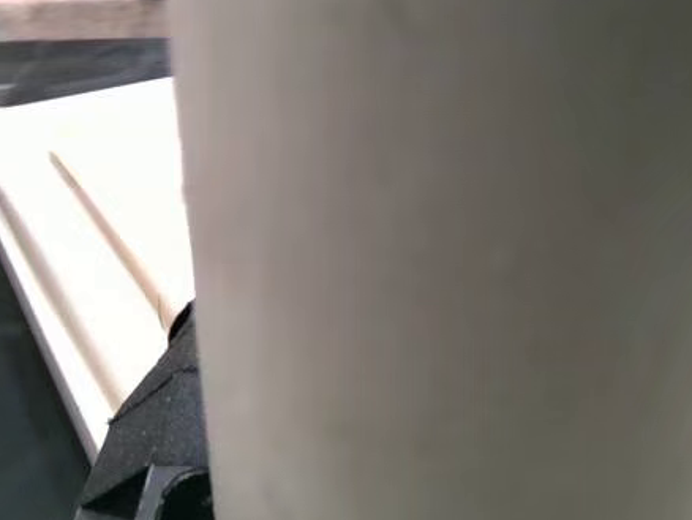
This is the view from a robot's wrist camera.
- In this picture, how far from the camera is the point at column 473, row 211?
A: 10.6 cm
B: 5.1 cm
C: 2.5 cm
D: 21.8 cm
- B
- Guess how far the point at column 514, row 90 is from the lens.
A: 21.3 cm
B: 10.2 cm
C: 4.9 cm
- C
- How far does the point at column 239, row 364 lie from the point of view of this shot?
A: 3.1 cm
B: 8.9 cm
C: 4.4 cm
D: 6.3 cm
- D
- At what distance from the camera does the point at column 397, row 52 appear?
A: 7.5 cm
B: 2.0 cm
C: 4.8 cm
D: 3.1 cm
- C
